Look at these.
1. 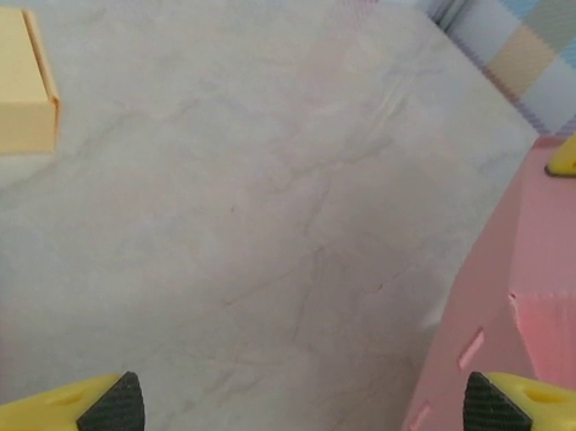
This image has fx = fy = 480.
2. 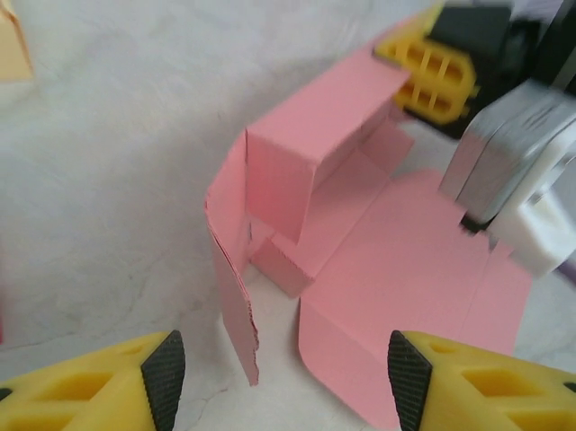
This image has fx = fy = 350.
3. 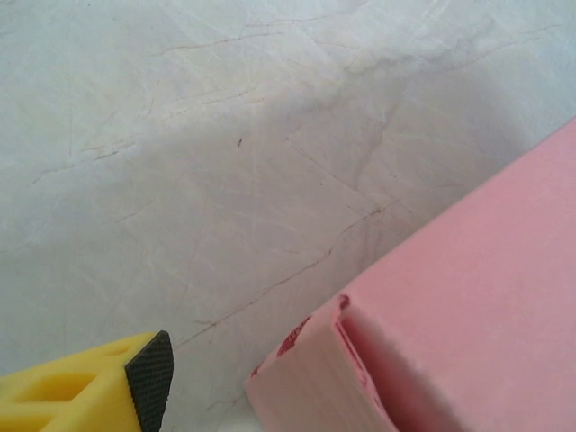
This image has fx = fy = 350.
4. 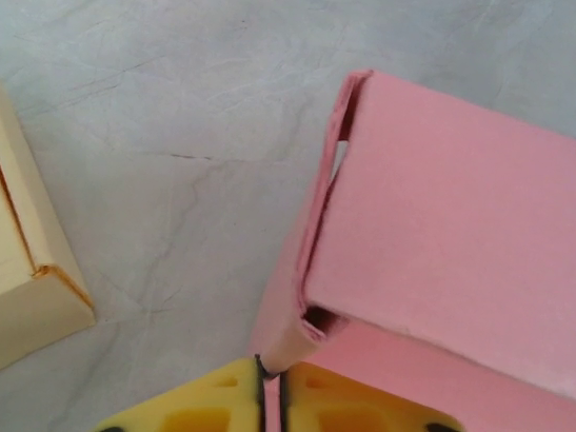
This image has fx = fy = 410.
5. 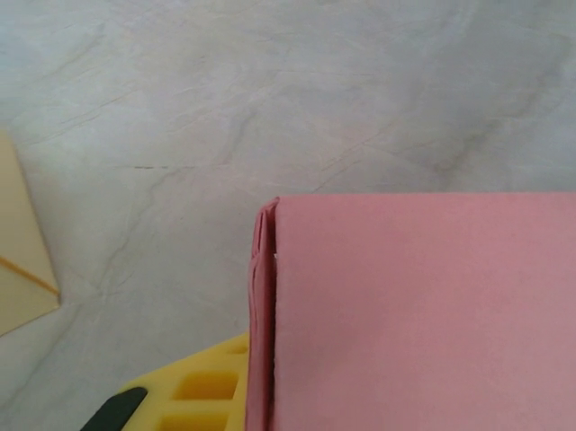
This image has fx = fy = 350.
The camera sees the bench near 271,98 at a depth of 0.210 meters.
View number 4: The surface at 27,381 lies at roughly 0.131 meters from the camera.
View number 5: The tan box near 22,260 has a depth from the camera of 0.133 meters.
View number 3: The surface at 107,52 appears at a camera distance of 0.156 meters.
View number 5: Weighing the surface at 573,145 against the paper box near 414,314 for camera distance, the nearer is the paper box near 414,314.
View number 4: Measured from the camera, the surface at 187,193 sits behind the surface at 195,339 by 0.026 meters.
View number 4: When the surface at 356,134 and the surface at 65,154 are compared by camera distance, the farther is the surface at 65,154.
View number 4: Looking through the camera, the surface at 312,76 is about 0.211 meters away.
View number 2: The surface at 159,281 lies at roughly 0.205 meters from the camera.
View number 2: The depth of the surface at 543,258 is 0.134 meters.
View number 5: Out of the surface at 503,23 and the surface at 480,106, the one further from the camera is the surface at 503,23.
